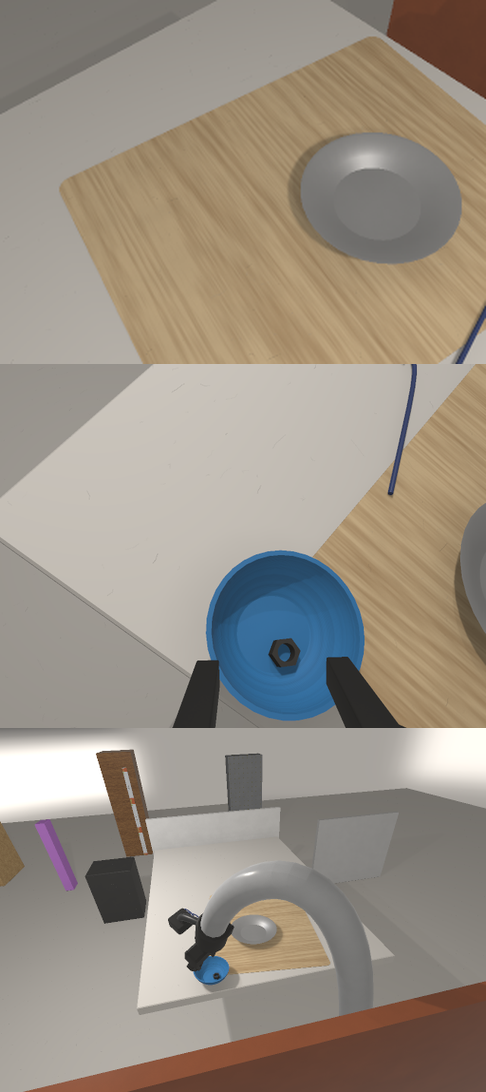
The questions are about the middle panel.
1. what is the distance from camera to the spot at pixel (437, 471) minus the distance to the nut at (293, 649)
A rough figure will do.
With the nut at (293, 649) set to zero depth, the spot at pixel (437, 471) sits at 9cm.
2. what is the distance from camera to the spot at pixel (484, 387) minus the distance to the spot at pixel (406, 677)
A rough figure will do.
With the spot at pixel (406, 677) set to zero depth, the spot at pixel (484, 387) sits at 11cm.
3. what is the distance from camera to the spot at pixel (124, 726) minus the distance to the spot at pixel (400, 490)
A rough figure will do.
With the spot at pixel (400, 490) set to zero depth, the spot at pixel (124, 726) sits at 47cm.
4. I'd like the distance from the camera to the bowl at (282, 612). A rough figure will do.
The bowl at (282, 612) lies at roughly 23cm from the camera.
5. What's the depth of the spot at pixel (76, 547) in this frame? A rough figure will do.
The depth of the spot at pixel (76, 547) is 22cm.
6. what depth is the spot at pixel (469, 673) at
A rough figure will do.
The camera is separated from the spot at pixel (469, 673) by 25cm.
